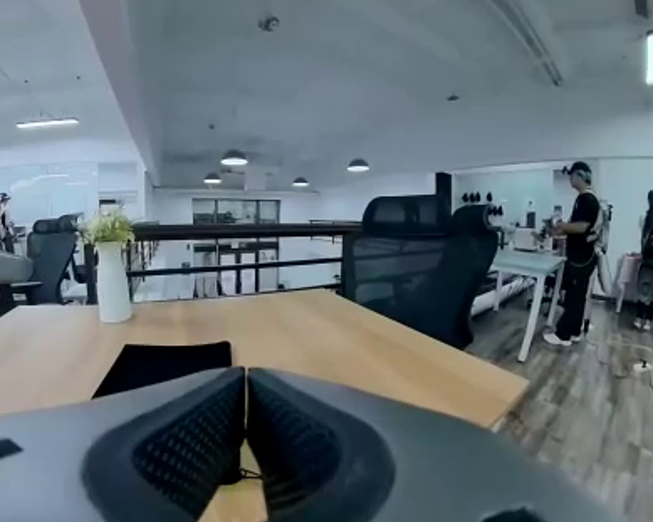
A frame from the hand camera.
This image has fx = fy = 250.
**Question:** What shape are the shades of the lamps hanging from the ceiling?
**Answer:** The lamp shades are shaped like shallow domes.

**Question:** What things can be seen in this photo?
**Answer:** There is a wooden table, a vase with a plant, a flat black item, office chairs, a railing, ceiling lights, a white table and people standing in the background.

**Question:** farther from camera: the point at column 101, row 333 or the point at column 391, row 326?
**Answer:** point at column 391, row 326

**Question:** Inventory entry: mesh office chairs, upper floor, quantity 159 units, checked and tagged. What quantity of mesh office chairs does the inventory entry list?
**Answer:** 159 units

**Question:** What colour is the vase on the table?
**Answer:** White

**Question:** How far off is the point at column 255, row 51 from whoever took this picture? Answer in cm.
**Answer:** 270.2

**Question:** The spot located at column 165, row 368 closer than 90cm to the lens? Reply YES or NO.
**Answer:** YES

